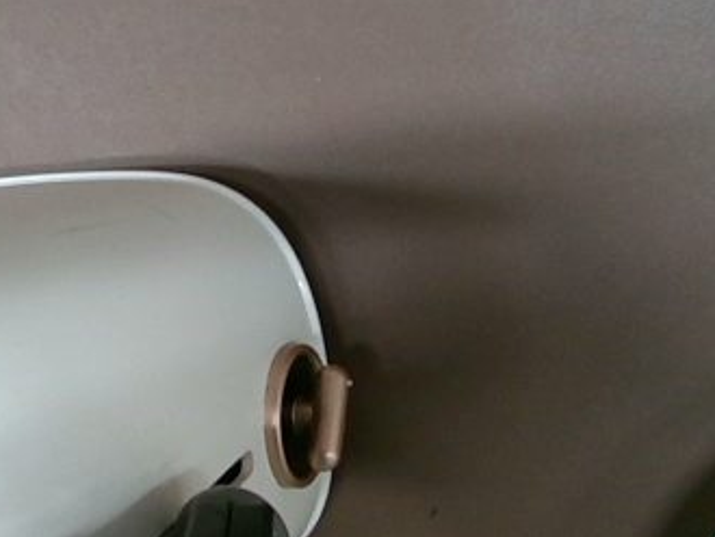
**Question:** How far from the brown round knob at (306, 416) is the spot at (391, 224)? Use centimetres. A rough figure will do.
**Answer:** 7 centimetres

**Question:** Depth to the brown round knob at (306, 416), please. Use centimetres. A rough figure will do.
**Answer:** 23 centimetres

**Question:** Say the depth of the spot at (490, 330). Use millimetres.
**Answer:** 255 millimetres

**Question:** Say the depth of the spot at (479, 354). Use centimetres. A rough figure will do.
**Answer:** 26 centimetres

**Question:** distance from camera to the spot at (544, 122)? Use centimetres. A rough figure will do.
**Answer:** 24 centimetres

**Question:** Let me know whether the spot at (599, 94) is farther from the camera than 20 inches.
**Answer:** no

